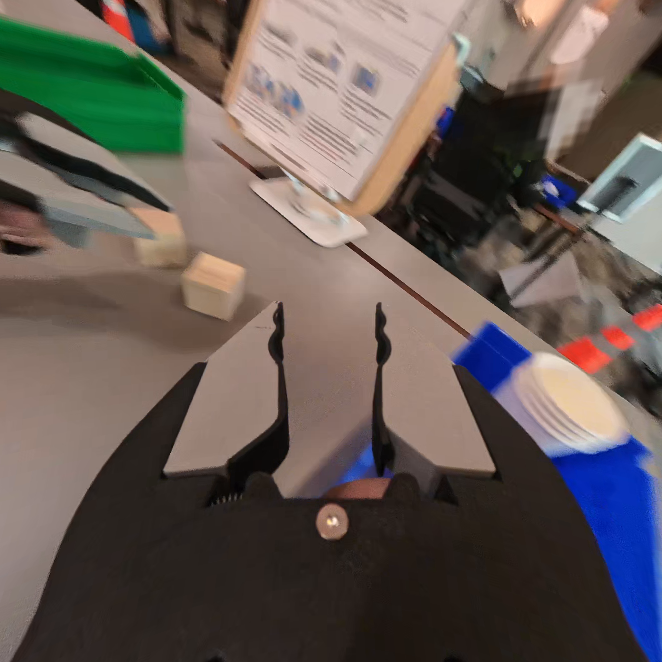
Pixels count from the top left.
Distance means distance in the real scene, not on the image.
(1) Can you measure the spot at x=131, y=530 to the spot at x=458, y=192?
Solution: 1.96 m.
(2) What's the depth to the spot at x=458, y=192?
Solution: 1.63 m.
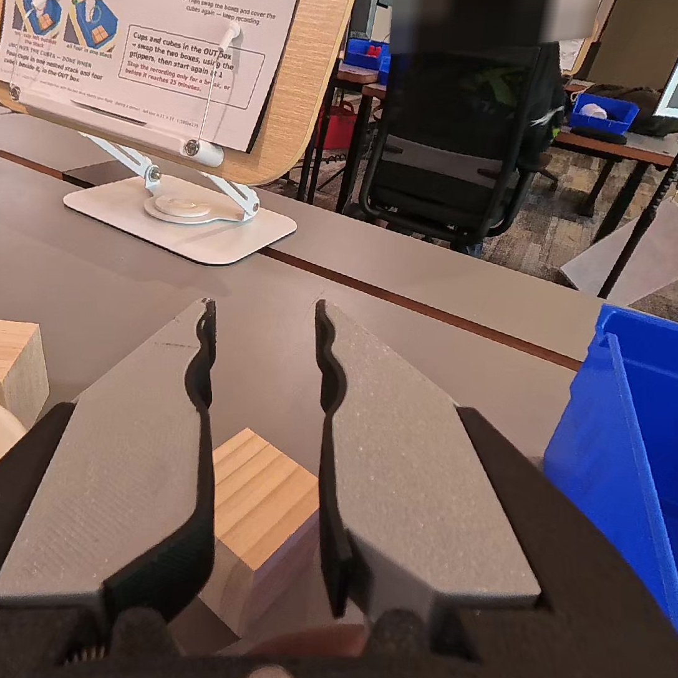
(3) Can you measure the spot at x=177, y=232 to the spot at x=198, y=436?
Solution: 0.46 m.
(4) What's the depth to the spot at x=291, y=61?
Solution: 0.36 m.
